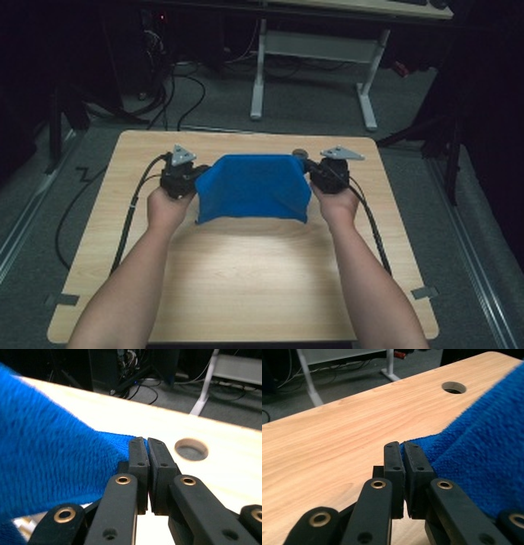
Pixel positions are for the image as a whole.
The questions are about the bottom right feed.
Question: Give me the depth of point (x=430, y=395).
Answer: 34.4 cm

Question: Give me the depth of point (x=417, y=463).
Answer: 8.4 cm

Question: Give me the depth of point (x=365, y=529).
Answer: 5.1 cm

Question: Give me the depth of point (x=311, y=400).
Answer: 138.7 cm

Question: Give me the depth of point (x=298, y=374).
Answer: 157.3 cm

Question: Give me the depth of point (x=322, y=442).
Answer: 24.9 cm

